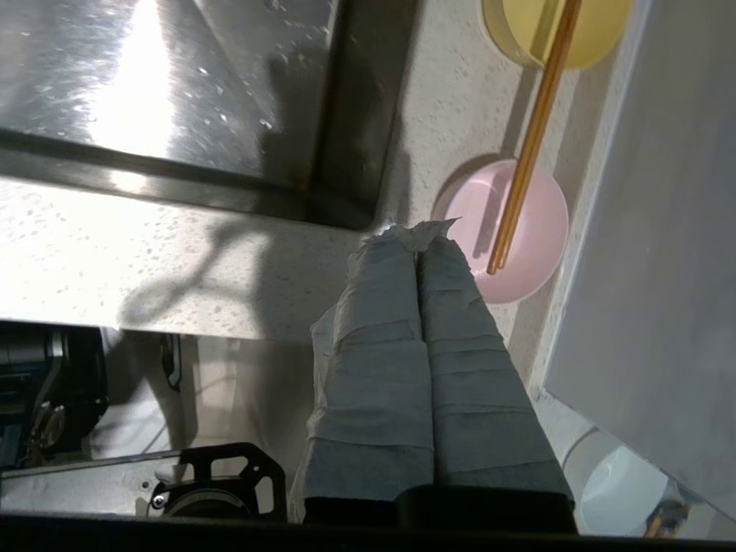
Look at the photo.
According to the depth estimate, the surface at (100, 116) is 51.9 cm from the camera.
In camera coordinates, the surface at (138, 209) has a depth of 35.6 cm.
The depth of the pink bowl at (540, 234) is 44.0 cm.
